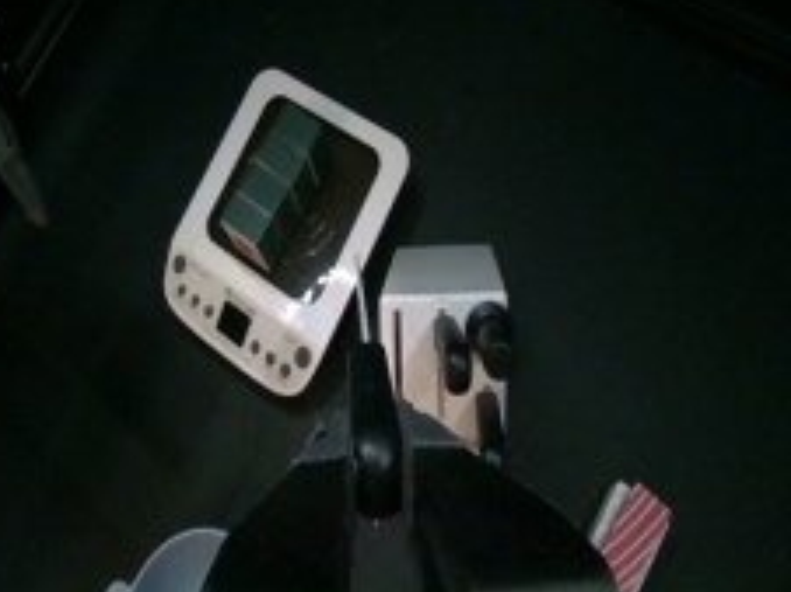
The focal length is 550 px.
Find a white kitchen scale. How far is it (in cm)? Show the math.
Pixel: (299, 194)
Endpoints: (198, 193), (355, 271)
Size in pixels = √((355 − 198)² + (271 − 193)²) = 175 px
Real size ≈ 12.6 cm
Depth = focal length × real size / size in pixels = 550 × 12.6 / 175 = 39.6 cm
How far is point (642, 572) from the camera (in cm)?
31.4
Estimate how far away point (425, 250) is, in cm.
36.9
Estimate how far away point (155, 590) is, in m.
0.346
